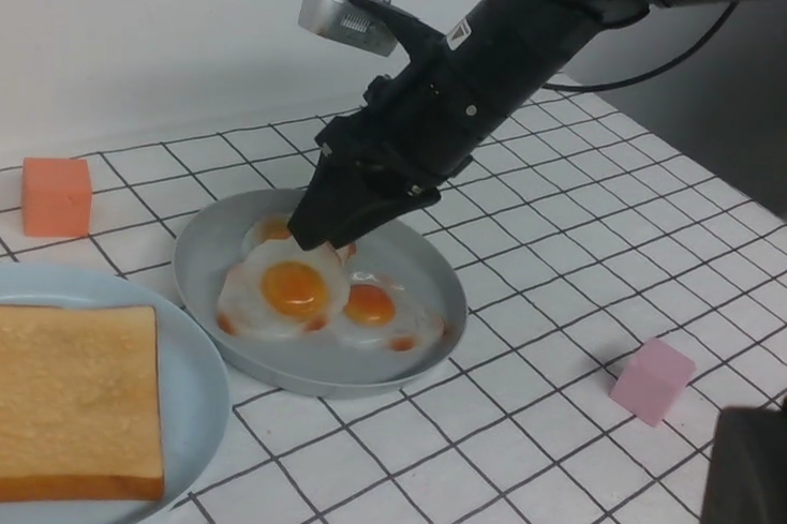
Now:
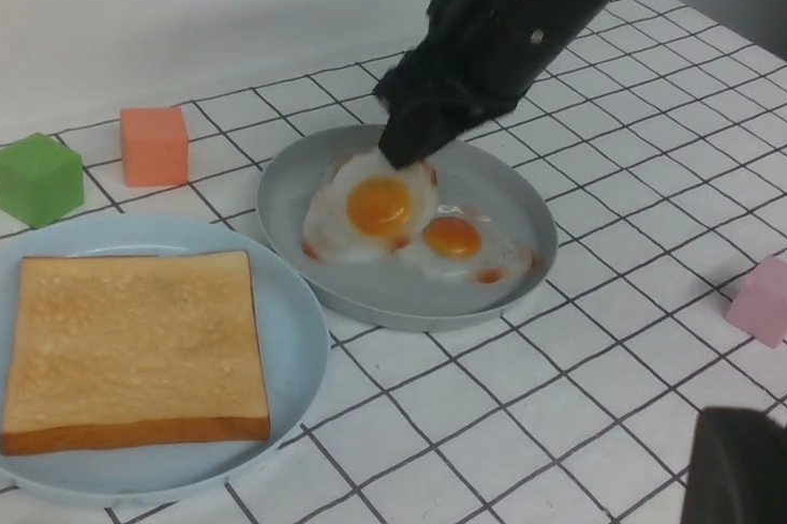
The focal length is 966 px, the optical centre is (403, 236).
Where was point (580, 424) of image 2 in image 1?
[466, 497]
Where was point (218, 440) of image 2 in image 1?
[109, 499]
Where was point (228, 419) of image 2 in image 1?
[122, 478]
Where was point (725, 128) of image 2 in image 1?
[620, 210]
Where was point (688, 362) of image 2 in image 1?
[573, 438]
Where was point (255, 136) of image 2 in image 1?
[162, 192]
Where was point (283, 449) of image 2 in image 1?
[171, 512]
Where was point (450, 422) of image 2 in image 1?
[338, 491]
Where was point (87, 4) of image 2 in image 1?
out of view
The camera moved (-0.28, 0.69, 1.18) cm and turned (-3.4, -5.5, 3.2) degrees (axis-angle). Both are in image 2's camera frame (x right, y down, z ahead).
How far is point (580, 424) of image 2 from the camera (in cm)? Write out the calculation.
Same point in image 1: (466, 497)
Lens distortion: small
Without the rotation = (466, 497) rotated by (3.4, 5.5, -3.2) degrees = (571, 433)
Parallax in x = 571 - 580 = -9 px, too small to triangulate
Estimated depth: about 52.6 cm
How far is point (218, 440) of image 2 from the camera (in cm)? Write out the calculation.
Same point in image 1: (109, 499)
Lens distortion: small
Without the rotation = (109, 499) rotated by (3.4, 5.5, -3.2) degrees = (224, 446)
Parallax in x = 224 - 218 = 6 px, too small to triangulate
Estimated depth: about 46.3 cm
